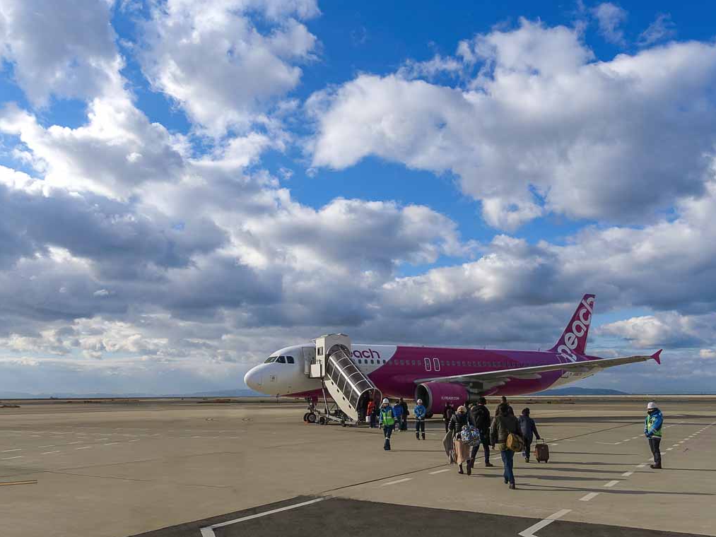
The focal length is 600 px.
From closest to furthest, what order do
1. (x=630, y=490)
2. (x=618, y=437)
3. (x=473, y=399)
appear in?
(x=630, y=490), (x=618, y=437), (x=473, y=399)

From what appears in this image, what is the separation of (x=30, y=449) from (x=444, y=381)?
23903mm

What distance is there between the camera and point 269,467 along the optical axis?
55.2ft

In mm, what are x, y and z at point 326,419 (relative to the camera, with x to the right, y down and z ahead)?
(-1881, 8988, 35406)

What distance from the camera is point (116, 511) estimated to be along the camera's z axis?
11.1 m

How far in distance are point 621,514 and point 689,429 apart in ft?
81.9

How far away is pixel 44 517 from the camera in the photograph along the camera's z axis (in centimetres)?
1061

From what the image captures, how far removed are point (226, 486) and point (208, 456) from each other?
6260 millimetres

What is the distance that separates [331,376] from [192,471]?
64.3 ft

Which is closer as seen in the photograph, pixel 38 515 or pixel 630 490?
pixel 38 515

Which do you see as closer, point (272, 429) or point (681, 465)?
point (681, 465)

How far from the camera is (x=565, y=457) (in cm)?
1899

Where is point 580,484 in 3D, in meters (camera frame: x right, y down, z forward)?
(5.21, 5.07, 13.91)

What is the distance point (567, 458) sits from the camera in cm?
1880

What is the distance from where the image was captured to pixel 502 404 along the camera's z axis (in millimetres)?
14391

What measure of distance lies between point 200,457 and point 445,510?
10.8 meters

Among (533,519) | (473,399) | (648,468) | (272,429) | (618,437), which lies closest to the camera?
(533,519)

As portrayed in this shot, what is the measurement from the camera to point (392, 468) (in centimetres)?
1662

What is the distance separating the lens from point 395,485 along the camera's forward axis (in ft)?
45.3

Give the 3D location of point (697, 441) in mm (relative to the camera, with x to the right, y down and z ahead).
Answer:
(14348, 7324, 25051)

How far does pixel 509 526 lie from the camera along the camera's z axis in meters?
9.63

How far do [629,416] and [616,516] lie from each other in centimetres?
3817

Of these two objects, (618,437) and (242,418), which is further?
(242,418)
